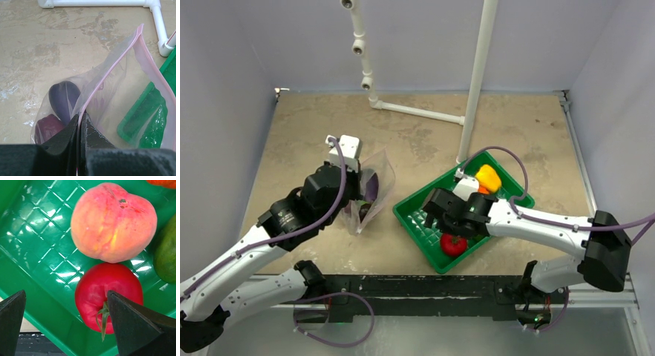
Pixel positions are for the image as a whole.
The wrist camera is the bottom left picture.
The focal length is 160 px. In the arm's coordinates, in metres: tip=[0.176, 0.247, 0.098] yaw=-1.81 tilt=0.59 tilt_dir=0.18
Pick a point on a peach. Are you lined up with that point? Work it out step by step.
Peach: pixel (113, 220)
Where the gripper would land: (82, 272)
Error right in the picture ~ 0.038 m
Error up in the picture ~ 0.070 m
Picture right, in the arm's axes = (cos(yaw), sin(yaw)) = (cos(-1.81), sin(-1.81)) = (-0.237, -0.972)
Picture up, in the arm's axes = (-sin(yaw), cos(yaw)) = (0.972, -0.237)
Move = error right * picture right + error up * picture up = 0.038 * (-0.237, -0.972) + 0.070 * (0.972, -0.237) = (0.059, -0.054) m
New position = tip + move = (0.176, 0.247) + (0.059, -0.054) = (0.235, 0.193) m
Distance to move = sqrt(0.059**2 + (-0.054)**2) = 0.080 m
Lined up (within 0.02 m)? 0.080 >= 0.02, so no
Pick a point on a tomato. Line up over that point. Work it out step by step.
Tomato: pixel (108, 278)
Where the gripper would land: (82, 272)
Error right in the picture ~ 0.037 m
Error up in the picture ~ 0.014 m (as if seen from straight overhead; perspective puts the point's pixel below the landing spot)
Picture right, in the arm's axes = (cos(yaw), sin(yaw)) = (cos(-1.81), sin(-1.81)) = (-0.237, -0.972)
Picture up, in the arm's axes = (-sin(yaw), cos(yaw)) = (0.972, -0.237)
Move = error right * picture right + error up * picture up = 0.037 * (-0.237, -0.972) + 0.014 * (0.972, -0.237) = (0.005, -0.039) m
New position = tip + move = (0.176, 0.247) + (0.005, -0.039) = (0.181, 0.208) m
Distance to move = sqrt(0.005**2 + (-0.039)**2) = 0.039 m
Lined up already (within 0.02 m)? 0.039 >= 0.02, so no
